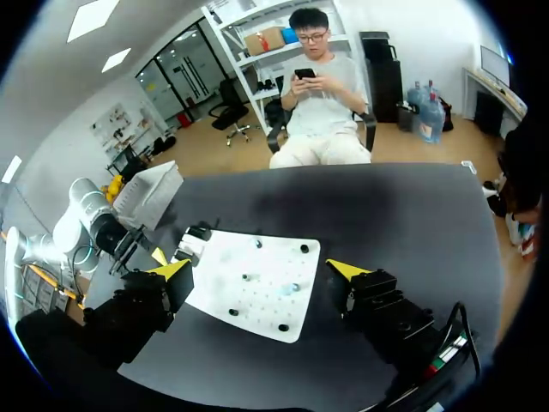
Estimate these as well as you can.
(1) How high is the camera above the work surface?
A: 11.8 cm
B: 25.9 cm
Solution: B: 25.9 cm
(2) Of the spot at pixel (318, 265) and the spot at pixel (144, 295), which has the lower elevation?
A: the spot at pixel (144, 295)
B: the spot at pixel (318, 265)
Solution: B: the spot at pixel (318, 265)
